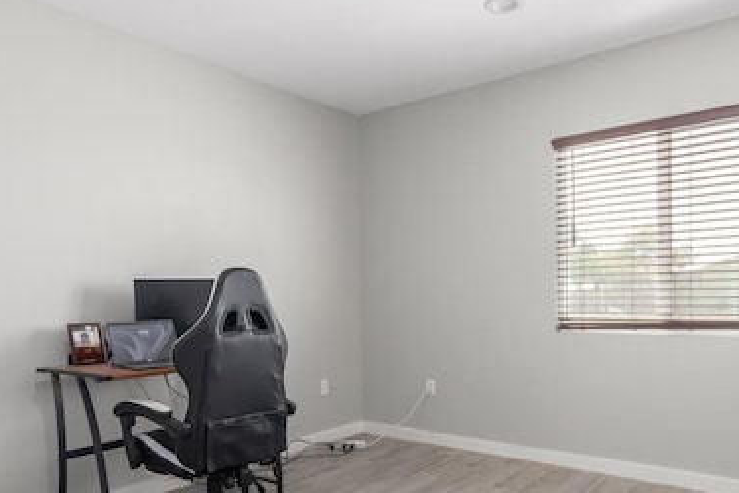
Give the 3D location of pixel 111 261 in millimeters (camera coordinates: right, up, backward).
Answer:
(-1375, -85, -3226)

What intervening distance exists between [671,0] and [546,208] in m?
1.30

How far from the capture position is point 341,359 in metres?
4.63

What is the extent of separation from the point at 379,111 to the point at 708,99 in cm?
233

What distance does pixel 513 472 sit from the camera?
3604mm

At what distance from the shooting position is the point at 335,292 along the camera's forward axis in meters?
4.64

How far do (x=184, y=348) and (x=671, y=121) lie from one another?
287 centimetres

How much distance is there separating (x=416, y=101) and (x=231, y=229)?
1.73 meters

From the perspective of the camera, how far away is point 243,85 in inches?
160

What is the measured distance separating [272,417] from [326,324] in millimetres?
1907

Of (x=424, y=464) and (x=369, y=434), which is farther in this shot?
(x=369, y=434)

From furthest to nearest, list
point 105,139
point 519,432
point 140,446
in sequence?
point 519,432 → point 105,139 → point 140,446

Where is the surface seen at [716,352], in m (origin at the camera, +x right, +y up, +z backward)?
(1.86, -0.57, -3.21)

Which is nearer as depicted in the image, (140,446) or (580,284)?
(140,446)

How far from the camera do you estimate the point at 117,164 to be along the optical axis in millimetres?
3303

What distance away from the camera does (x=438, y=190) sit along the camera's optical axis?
4444mm

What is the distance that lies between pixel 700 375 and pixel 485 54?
7.26ft

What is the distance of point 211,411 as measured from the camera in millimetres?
2423

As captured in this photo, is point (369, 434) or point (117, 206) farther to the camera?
point (369, 434)

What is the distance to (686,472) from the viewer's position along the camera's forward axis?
3253 mm

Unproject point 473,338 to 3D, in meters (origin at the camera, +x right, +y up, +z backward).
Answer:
(0.73, -0.65, -4.19)

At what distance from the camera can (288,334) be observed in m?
4.19

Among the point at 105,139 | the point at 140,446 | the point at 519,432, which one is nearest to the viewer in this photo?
the point at 140,446
